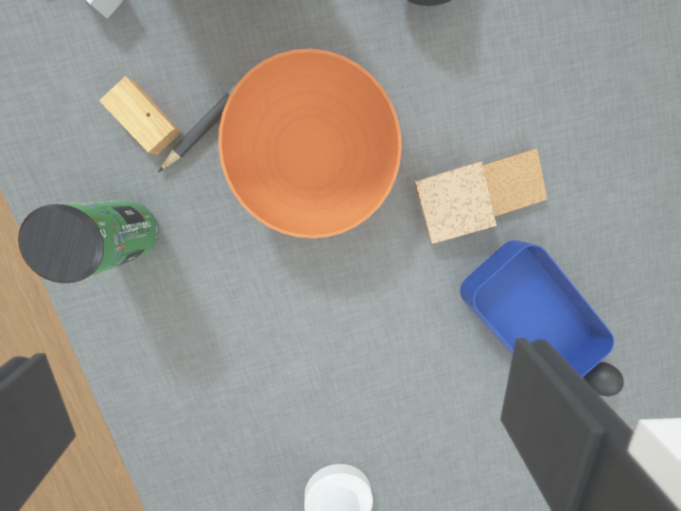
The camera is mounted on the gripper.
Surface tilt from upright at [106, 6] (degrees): 0
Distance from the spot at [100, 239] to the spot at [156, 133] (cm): 14
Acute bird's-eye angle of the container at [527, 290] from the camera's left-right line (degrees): 47
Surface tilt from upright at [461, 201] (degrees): 80
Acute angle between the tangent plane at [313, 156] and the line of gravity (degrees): 90
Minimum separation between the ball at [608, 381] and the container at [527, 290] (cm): 2
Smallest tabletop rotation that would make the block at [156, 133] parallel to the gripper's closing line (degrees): 50
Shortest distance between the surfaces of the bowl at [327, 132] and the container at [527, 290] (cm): 16
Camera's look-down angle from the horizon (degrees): 79
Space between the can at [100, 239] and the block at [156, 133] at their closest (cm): 6
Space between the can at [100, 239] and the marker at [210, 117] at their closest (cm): 4
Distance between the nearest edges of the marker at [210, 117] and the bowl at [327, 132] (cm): 3
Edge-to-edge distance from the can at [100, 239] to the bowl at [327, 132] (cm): 10
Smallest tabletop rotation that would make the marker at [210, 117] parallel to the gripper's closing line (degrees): 42
